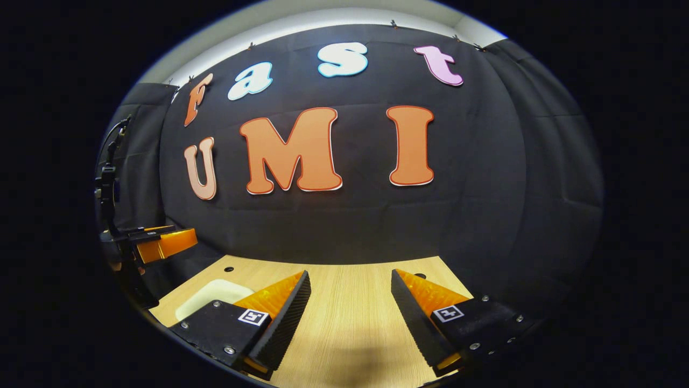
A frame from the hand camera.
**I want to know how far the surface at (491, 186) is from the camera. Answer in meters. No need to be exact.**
The depth of the surface at (491, 186) is 0.51 meters.

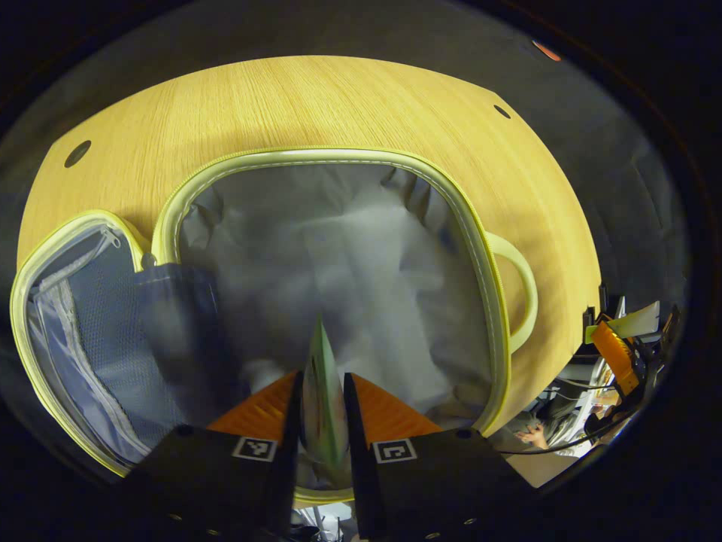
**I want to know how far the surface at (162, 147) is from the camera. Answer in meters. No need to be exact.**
The depth of the surface at (162, 147) is 0.17 meters.

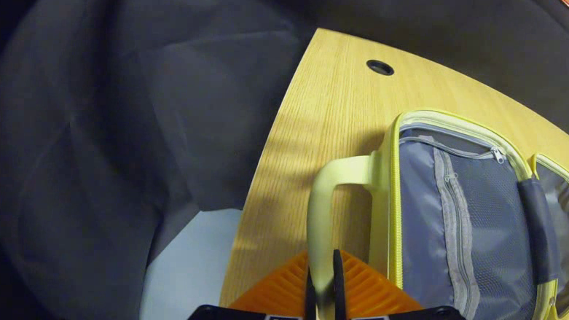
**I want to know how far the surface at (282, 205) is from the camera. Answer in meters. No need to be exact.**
The depth of the surface at (282, 205) is 0.22 meters.

